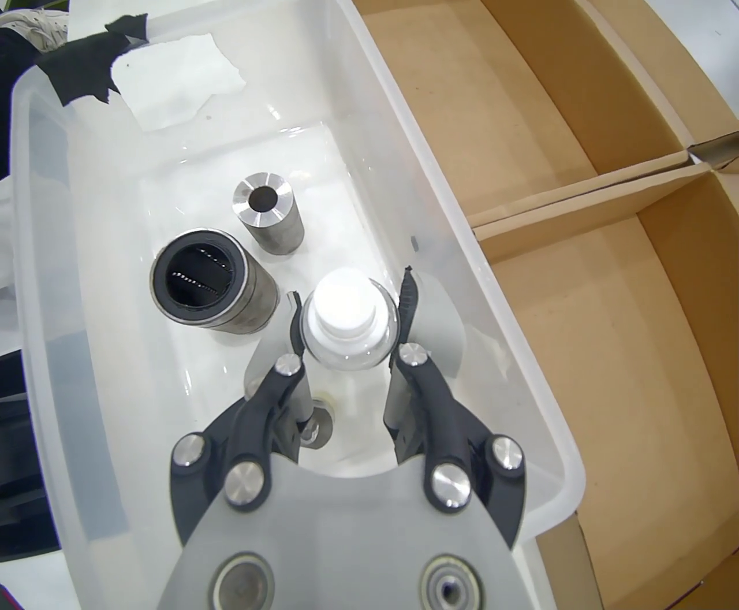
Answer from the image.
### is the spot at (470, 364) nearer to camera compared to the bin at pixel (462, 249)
no

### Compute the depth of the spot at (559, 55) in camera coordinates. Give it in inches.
roughly 9.2 inches

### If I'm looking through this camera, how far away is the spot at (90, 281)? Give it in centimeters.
roughly 20.0 centimeters

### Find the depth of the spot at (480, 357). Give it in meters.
roughly 0.136 meters

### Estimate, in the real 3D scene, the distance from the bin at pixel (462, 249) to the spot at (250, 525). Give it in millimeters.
roughly 114 millimeters

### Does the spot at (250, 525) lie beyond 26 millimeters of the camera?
yes

